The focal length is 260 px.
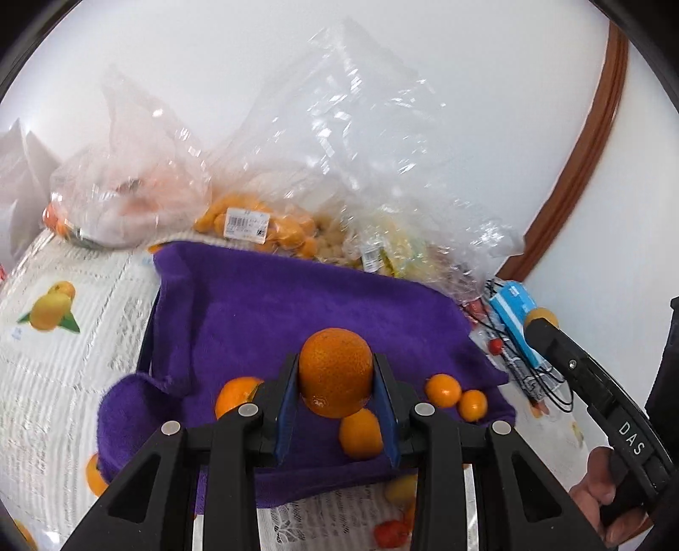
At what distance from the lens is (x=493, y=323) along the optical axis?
36.1cm

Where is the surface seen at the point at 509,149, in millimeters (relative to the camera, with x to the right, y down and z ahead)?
(351, -291, 376)

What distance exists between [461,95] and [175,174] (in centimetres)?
43.0

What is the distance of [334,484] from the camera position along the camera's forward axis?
12.8cm

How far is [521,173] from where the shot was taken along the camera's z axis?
0.417m

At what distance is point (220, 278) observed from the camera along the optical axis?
234 mm

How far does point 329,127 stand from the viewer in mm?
262

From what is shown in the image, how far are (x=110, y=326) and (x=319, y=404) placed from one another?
0.193 metres

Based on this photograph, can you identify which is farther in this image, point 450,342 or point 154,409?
point 450,342

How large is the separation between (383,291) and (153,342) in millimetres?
252

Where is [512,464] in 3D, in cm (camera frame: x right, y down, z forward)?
(5.2, 5.0, 5.1)

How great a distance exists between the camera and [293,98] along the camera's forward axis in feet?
0.798

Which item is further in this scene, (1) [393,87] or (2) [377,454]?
(1) [393,87]

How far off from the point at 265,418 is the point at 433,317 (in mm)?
296

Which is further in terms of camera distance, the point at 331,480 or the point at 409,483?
the point at 409,483

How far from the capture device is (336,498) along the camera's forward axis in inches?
5.59

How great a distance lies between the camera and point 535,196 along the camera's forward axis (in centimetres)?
46.2
